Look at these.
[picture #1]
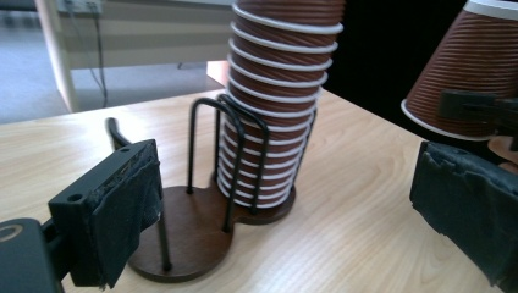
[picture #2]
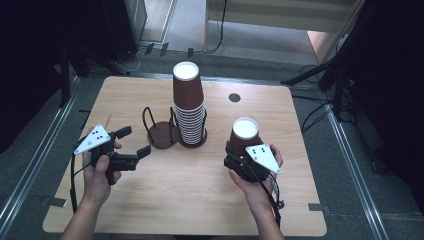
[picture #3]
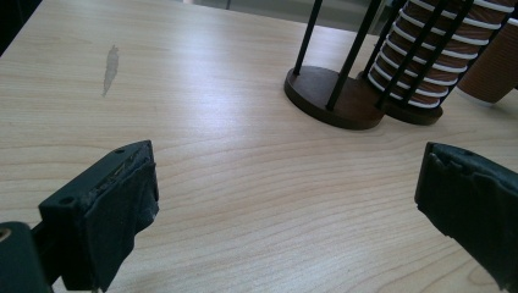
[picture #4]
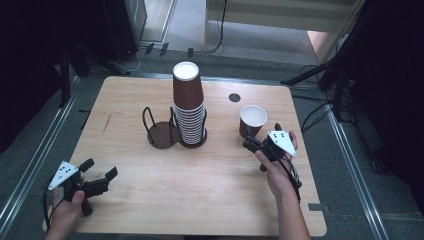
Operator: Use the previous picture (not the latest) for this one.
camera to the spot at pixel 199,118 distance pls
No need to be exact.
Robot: 0.20 m
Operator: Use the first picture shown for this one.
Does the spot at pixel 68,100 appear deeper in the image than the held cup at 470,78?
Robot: yes
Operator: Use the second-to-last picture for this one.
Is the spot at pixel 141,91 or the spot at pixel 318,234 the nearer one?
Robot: the spot at pixel 318,234
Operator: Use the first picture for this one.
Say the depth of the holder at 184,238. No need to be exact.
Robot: 0.25 m
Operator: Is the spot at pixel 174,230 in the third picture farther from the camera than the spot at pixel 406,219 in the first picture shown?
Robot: no
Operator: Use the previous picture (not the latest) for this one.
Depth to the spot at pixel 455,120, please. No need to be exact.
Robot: 0.33 m
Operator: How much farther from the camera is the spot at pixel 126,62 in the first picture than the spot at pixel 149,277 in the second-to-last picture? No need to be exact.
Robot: 1.30 m
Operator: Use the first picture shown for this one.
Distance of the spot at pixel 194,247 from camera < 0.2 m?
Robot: no
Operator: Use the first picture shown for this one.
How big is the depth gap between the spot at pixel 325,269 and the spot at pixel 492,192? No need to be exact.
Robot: 0.19 m
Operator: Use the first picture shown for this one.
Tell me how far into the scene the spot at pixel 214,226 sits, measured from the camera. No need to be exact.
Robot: 0.26 m
